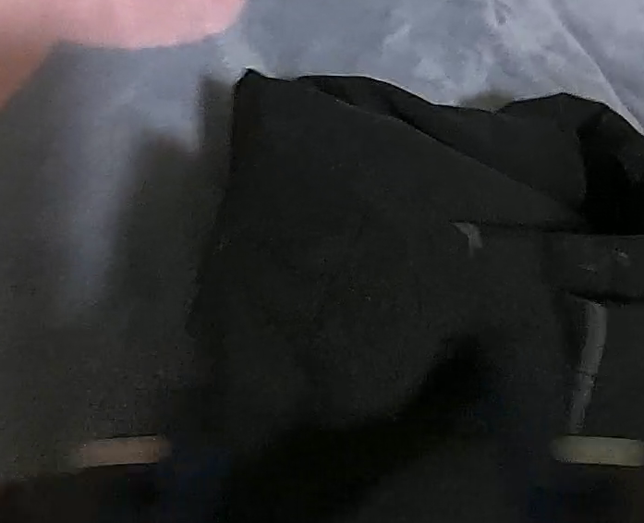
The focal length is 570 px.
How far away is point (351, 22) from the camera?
7.96 inches

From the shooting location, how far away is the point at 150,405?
0.133 metres

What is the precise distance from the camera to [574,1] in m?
0.315

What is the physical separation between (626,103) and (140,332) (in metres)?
0.331

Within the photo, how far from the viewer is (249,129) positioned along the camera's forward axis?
0.483ft

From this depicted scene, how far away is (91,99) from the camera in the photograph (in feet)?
0.466

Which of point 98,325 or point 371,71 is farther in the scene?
point 371,71

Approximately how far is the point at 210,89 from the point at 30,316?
82 millimetres

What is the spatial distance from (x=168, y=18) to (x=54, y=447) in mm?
124

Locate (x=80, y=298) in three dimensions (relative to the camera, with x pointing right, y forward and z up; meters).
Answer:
(-0.057, 0.130, -0.010)

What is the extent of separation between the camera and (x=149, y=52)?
0.506 ft

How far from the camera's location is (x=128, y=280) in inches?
5.38

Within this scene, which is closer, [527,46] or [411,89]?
[411,89]

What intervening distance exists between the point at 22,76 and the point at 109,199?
4.1 centimetres

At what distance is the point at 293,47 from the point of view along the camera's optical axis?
0.609ft

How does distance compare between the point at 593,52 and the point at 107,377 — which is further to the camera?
the point at 593,52

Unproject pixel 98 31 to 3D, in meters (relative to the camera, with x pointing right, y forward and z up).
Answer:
(-0.065, 0.147, 0.063)

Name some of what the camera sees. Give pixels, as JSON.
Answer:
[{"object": "folded black garment", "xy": [472, 346]}]
